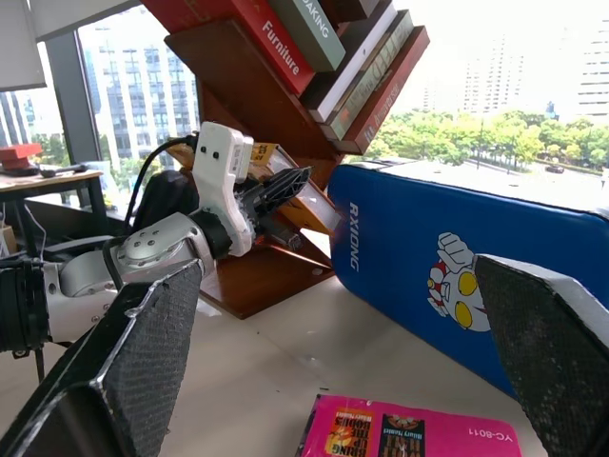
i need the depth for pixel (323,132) Depth: 50.6 centimeters.
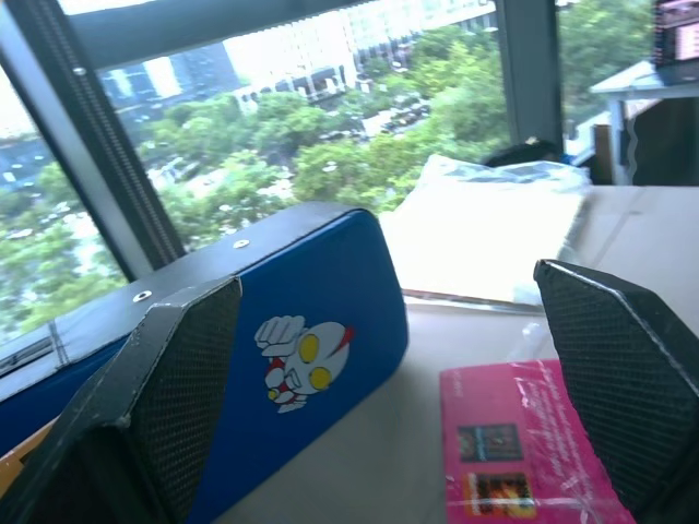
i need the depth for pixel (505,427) Depth: 30.1 centimeters.
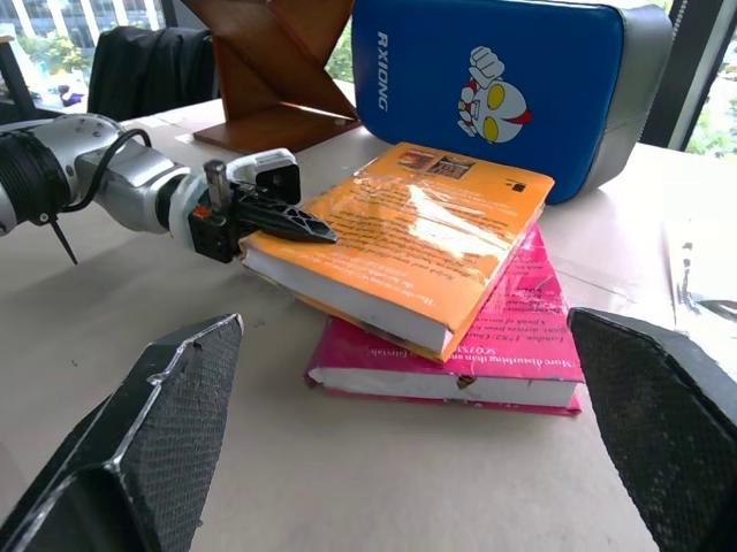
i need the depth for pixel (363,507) Depth: 21.2 centimeters.
